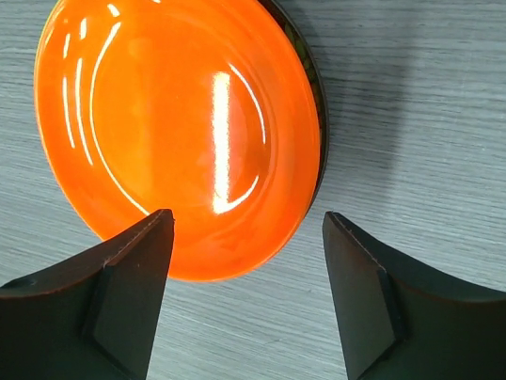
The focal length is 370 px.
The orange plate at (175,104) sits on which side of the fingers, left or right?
Left

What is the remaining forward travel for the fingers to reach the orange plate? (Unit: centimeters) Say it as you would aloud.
Six centimetres

